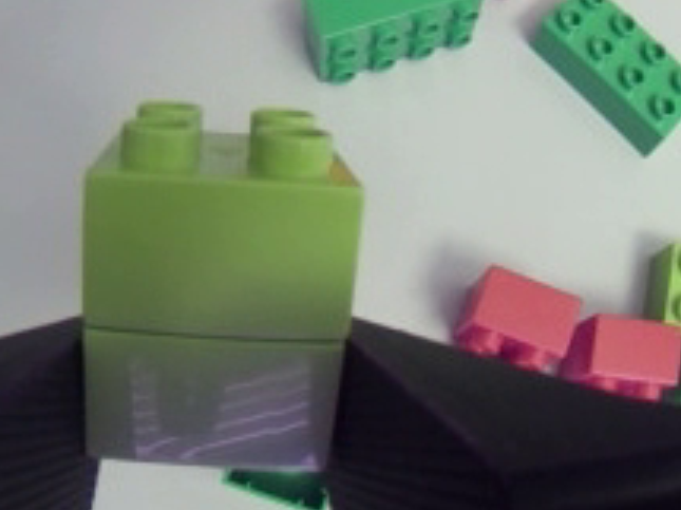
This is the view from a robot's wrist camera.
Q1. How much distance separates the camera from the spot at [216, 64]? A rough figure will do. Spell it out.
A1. twenty-six centimetres

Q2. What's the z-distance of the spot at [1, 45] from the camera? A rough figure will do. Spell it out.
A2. twenty-six centimetres

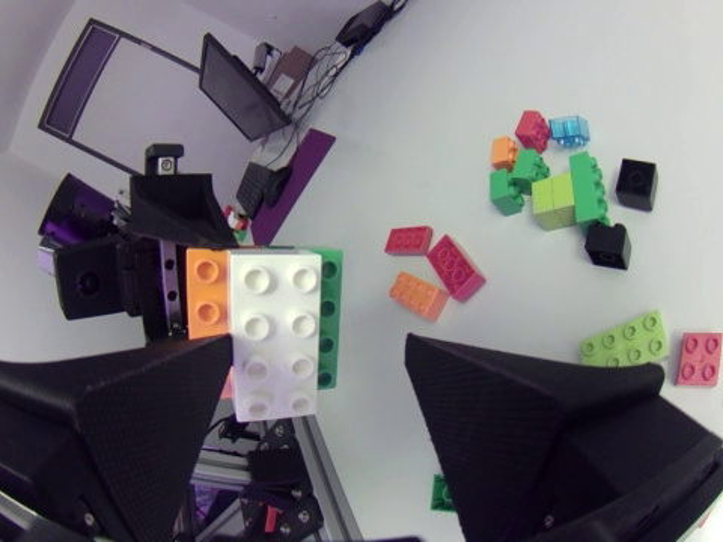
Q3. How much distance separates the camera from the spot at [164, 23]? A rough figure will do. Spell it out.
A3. one hundred seventy-seven centimetres

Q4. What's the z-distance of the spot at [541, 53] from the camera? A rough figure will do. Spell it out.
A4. thirty-three centimetres

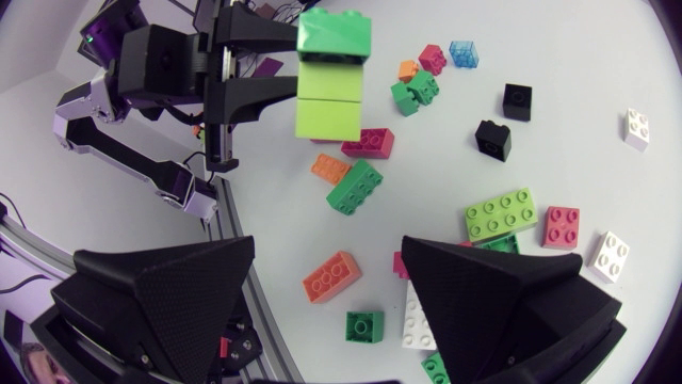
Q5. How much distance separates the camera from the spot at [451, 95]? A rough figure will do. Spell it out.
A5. twenty-six centimetres

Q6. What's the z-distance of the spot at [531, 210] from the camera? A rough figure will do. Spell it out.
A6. fourteen centimetres

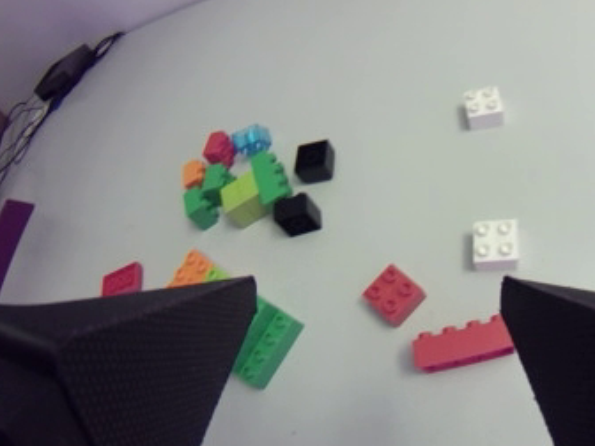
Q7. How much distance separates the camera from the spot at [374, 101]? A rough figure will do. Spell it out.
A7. forty centimetres

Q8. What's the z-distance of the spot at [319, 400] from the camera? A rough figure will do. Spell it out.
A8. twenty-eight centimetres

